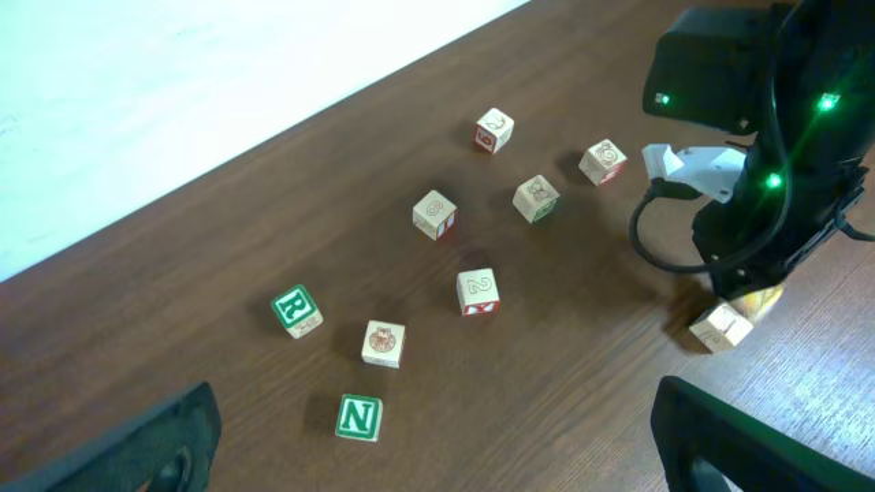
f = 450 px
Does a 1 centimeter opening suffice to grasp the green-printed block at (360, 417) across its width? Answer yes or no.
no
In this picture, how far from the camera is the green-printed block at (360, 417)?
Approximately 33.5 centimeters.
